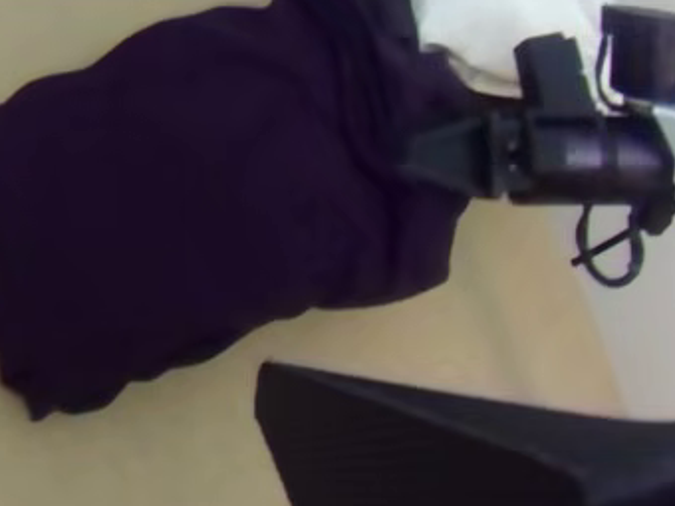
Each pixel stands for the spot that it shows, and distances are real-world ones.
- distance from point (34,465) to point (485,256)?
- 477 mm
- From where the camera sits, does point (34,465) lie nearer than point (207,231)? Reply YES or NO.
- YES
- Depth estimate for point (324,284), please.
- 402 mm
- In terms of distance from the camera, by what margin does point (324,338) exceed point (207,457)?
- 99 mm
- For this image, determine the depth of point (36,8).
- 412 mm
- What is the depth value of point (485,256)?
- 666 mm
